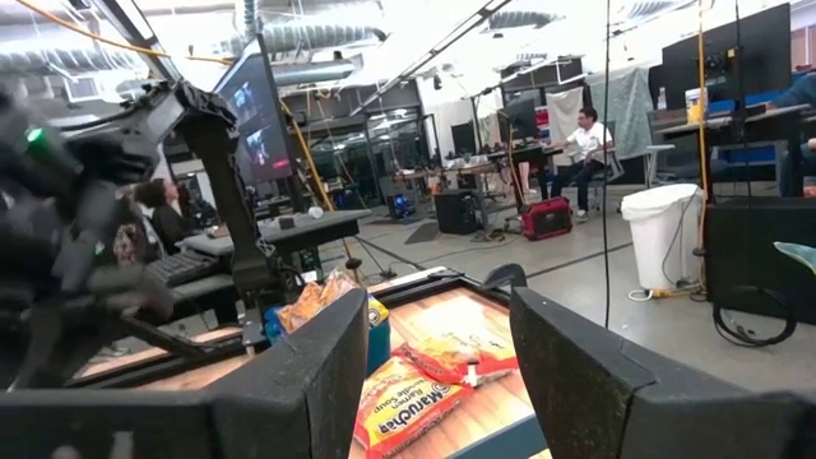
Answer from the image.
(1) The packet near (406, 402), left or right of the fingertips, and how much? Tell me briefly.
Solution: 1.1 centimetres to the left.
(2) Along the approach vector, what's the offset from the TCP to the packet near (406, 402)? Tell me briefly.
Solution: About 23.6 centimetres, forward only.
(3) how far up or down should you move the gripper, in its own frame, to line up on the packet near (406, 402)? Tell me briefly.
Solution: 25.4 centimetres down relative to the gripper axis.
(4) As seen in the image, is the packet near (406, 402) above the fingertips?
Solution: No.
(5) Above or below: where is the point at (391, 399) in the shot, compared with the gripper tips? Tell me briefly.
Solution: The point at (391, 399) appears below the gripper tips in the shot.
